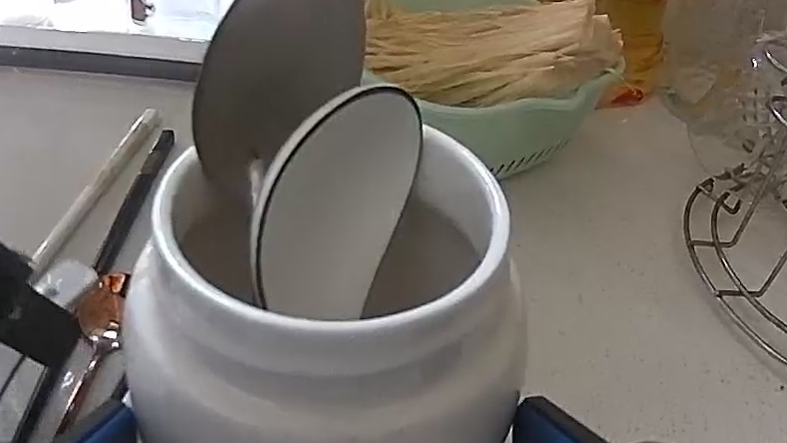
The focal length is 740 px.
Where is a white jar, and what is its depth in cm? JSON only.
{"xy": [268, 419], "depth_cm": 10.6}
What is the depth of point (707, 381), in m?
0.265
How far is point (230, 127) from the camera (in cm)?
11.7
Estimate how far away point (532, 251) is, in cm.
32.1
